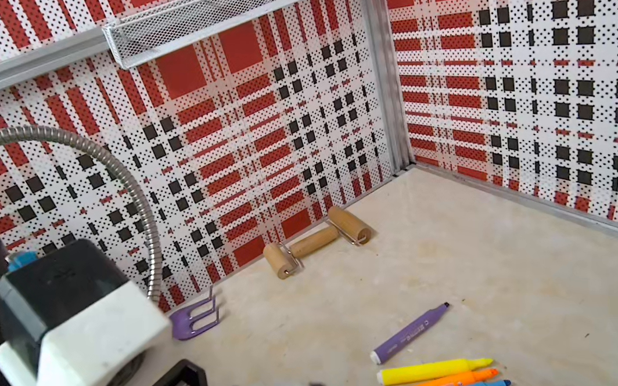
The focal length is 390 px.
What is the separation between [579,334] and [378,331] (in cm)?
21.4

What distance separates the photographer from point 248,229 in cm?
78.2

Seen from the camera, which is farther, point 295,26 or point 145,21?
point 295,26

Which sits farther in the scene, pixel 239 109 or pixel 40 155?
pixel 239 109

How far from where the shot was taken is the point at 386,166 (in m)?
0.917

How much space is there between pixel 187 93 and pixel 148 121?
78mm

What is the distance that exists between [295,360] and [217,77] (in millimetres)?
445

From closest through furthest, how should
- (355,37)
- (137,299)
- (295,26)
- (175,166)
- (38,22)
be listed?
1. (137,299)
2. (38,22)
3. (175,166)
4. (295,26)
5. (355,37)

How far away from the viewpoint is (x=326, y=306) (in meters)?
0.579

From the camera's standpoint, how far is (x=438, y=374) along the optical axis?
1.448 feet

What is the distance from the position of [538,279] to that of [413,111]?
16.68 inches

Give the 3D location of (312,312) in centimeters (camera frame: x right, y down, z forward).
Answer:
(0.3, 16.3, 57.4)

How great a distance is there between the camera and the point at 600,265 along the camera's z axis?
0.522m

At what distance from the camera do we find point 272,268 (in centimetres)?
66.5

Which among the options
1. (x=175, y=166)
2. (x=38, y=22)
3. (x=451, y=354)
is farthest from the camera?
(x=175, y=166)

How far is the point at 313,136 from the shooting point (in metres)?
0.803

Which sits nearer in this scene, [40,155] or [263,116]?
[40,155]

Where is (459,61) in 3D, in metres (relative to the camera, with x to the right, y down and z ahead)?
(0.257, -0.212, 0.703)

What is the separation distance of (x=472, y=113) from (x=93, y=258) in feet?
2.389

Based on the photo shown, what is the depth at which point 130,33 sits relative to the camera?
520 millimetres

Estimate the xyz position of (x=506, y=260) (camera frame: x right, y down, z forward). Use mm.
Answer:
(270, 88, 565)

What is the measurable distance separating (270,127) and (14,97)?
413mm

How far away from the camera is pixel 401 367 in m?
0.469
